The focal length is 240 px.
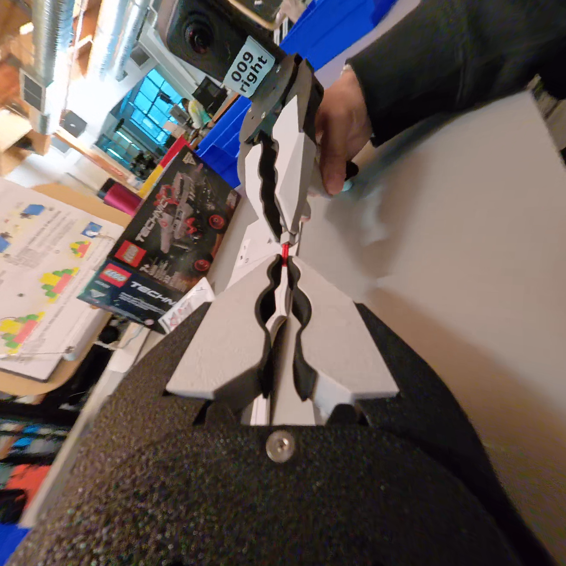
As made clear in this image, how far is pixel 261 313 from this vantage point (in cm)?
9.7

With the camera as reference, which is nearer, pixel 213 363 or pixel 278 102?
pixel 213 363

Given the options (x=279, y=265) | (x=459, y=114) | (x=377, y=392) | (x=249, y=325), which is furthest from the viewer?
(x=459, y=114)

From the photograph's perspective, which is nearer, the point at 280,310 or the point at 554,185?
the point at 554,185

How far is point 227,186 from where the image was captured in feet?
1.626

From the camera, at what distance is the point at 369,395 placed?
64mm

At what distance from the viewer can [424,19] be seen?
6.82 inches

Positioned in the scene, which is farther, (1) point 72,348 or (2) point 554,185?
(1) point 72,348

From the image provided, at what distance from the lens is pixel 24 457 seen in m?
1.332

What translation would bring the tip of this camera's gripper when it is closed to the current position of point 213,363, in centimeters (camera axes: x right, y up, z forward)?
(-2.1, -3.9, -8.1)

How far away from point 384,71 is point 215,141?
640 millimetres

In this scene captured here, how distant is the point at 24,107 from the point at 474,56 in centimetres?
747.2

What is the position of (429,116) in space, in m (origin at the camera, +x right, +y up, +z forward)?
(0.146, 0.165, 0.235)

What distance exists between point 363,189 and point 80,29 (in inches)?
266.34

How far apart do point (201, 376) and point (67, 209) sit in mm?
566

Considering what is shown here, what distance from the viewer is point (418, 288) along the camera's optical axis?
158 millimetres

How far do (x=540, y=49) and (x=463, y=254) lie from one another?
15.0 centimetres

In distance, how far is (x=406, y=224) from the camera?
19.0 centimetres

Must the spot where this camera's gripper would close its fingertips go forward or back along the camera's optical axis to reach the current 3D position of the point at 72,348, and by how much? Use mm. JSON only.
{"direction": "forward", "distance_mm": 218}

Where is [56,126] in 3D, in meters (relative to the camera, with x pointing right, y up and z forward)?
(-4.451, 3.082, 4.671)

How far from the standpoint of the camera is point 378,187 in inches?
9.26

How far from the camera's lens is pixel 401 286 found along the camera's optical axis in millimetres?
167

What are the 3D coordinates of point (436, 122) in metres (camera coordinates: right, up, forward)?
(0.145, 0.152, 0.225)

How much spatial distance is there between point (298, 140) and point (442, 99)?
5.75 inches

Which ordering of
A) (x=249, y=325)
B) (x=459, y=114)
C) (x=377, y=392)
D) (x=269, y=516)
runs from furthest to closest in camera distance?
(x=459, y=114) → (x=249, y=325) → (x=377, y=392) → (x=269, y=516)

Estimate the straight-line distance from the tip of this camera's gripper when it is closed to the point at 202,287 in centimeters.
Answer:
26.3

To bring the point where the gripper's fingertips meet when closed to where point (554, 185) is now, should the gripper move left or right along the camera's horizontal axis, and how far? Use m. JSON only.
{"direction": "right", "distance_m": 0.155}
